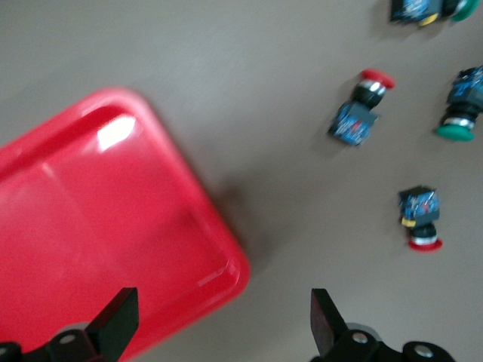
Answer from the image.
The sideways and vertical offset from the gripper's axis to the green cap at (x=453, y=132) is 252 mm to the right and 107 mm up.
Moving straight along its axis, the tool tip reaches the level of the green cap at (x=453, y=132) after 180 mm.
